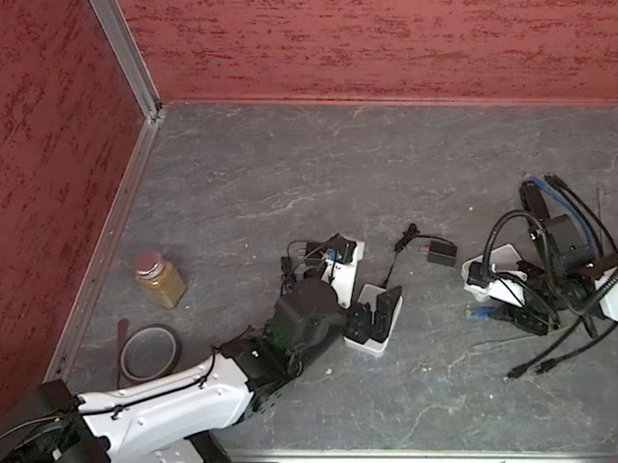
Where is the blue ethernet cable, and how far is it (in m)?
(537, 181), 1.098 m
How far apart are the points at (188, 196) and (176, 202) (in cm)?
2.6
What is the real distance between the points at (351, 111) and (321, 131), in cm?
8.6
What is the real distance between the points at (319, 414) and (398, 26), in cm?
72.1
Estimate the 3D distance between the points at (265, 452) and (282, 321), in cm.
29.6
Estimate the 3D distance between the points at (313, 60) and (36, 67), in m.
0.51
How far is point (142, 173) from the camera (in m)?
1.13
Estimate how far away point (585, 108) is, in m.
1.25
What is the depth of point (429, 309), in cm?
93.2
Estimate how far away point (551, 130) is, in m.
1.20
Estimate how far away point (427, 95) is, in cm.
126.4
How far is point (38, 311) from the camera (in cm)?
87.9
